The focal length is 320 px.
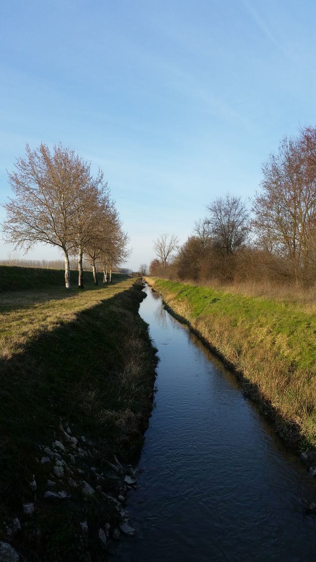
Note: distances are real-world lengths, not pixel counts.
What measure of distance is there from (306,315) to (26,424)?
12234 mm

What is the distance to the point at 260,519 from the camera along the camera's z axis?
566cm

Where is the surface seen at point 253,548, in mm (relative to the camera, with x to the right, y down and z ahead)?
(1534, 4279, 5043)

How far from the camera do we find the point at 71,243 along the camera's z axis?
31.5 m

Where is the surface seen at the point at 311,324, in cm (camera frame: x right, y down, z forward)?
(618, 174, 1270)

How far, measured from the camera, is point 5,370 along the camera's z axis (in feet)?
22.5

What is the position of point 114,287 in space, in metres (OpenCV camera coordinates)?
(-5.64, 0.82, 40.75)

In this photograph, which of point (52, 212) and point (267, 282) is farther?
point (52, 212)

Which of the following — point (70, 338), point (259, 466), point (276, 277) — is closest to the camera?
point (259, 466)

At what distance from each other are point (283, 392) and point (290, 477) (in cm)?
302

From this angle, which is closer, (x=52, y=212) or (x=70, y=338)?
(x=70, y=338)

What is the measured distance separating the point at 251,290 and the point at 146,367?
13.5m

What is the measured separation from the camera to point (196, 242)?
181ft

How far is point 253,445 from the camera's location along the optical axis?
8.13m

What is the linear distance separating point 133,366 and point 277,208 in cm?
1851

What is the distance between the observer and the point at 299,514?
227 inches

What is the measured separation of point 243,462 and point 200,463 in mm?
1026

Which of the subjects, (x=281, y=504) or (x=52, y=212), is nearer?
(x=281, y=504)

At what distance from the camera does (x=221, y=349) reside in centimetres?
1603

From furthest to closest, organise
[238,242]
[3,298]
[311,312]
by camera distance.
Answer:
1. [238,242]
2. [3,298]
3. [311,312]

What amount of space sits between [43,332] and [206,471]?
20.3ft

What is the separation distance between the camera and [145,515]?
566 cm

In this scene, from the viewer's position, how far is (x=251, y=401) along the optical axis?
10.9m
